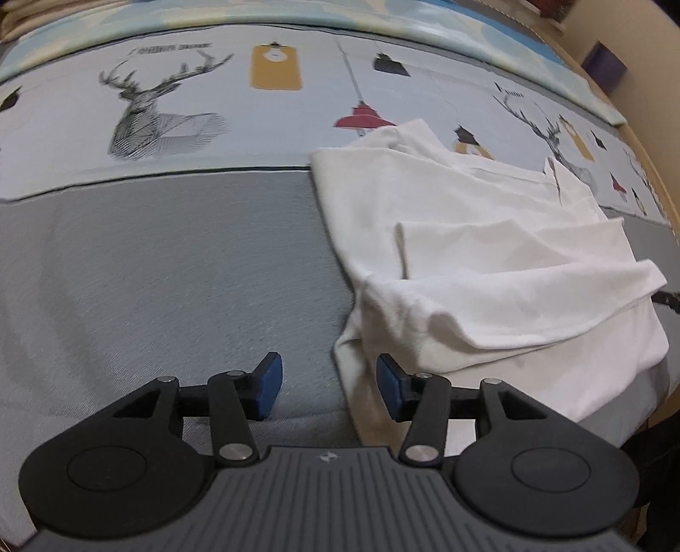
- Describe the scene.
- A white garment lies partly folded on a grey fabric surface that looks like a bed. A printed band with deer and hanging lamps runs across the fabric, with a pale blue and yellow patterned cloth beyond it. Dark gripper fingers with blue tips are at the bottom of the view.
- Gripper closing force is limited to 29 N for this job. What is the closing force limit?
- 29 N
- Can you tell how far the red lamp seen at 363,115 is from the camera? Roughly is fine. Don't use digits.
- Three hundred twenty millimetres
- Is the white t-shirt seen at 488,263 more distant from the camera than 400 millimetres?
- No
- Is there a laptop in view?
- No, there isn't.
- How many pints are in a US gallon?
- There are 8 pints in a US gallon.
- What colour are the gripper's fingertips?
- Blue
